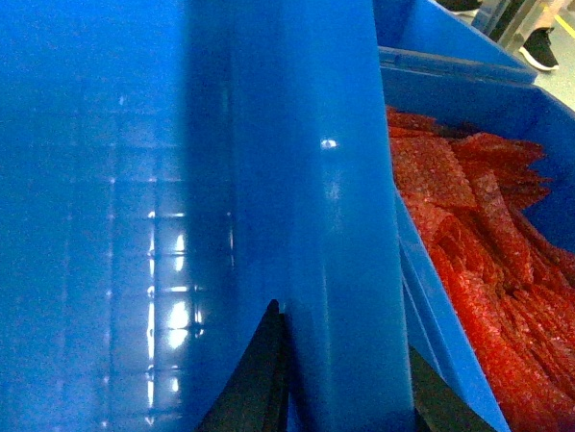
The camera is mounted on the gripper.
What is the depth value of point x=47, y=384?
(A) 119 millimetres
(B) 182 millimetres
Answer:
(B) 182 millimetres
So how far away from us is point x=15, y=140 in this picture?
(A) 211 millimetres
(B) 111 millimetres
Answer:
(A) 211 millimetres
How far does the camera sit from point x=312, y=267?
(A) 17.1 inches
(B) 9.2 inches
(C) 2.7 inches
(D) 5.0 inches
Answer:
(C) 2.7 inches
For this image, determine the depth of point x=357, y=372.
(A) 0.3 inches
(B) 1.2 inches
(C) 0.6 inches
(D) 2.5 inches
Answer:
(D) 2.5 inches
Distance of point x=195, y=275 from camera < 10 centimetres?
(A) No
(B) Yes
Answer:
(A) No
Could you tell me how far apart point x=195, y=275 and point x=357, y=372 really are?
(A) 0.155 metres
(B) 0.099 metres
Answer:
(A) 0.155 metres
